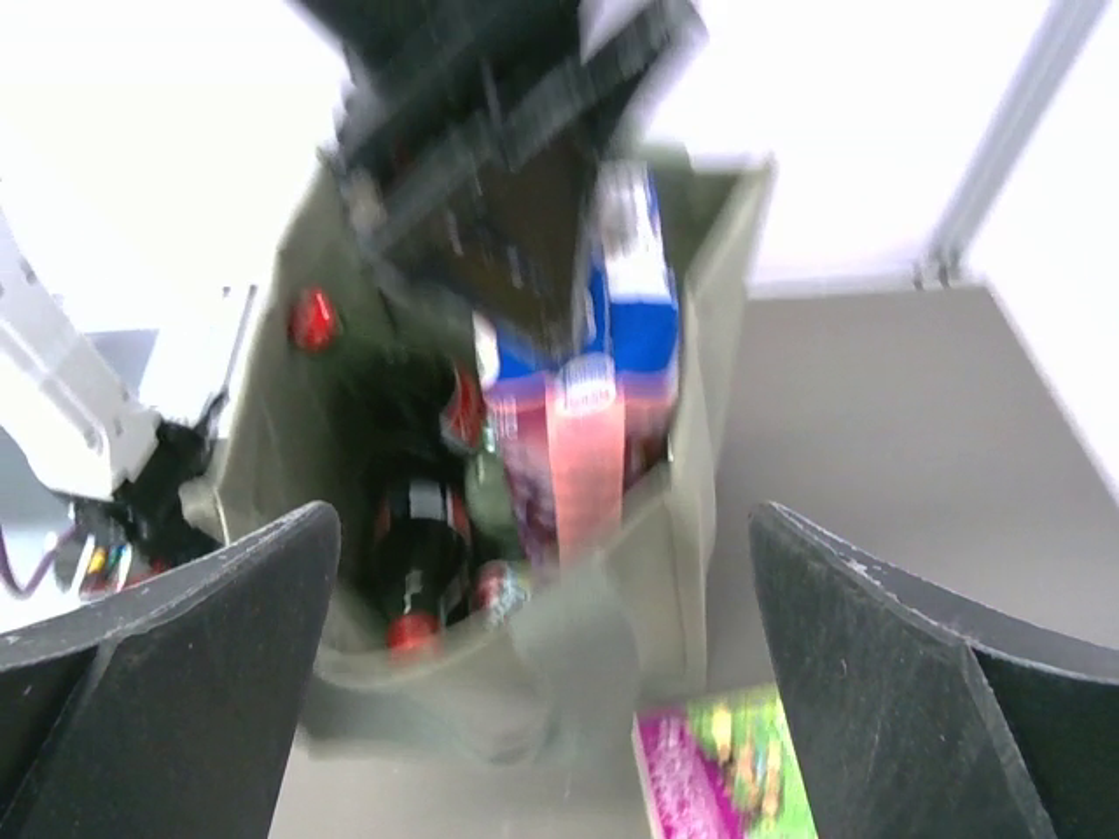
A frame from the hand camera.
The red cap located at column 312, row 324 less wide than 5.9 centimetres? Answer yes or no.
yes
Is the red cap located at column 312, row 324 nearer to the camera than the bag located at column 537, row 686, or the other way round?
the bag
